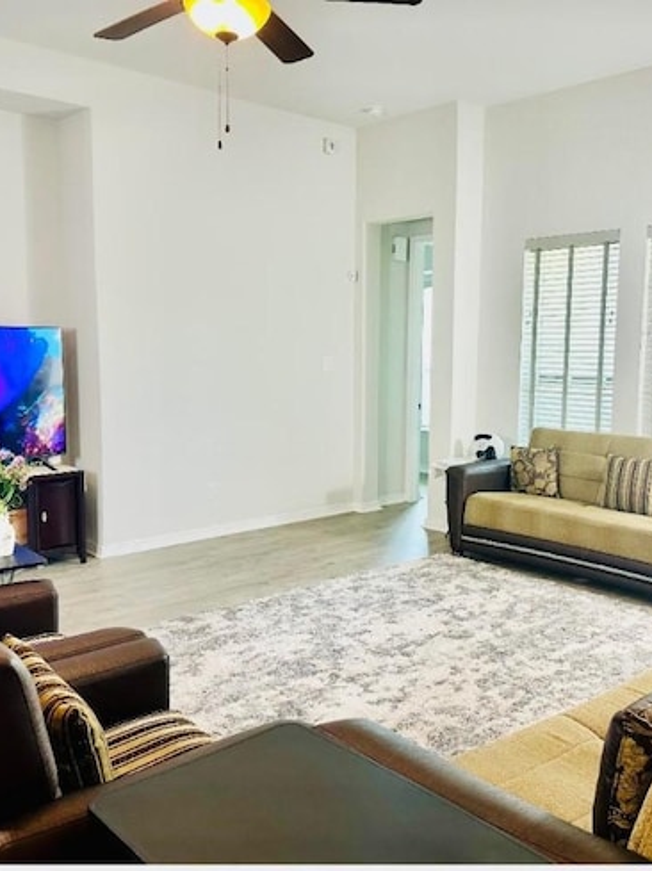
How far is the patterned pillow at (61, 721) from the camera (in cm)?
155.9
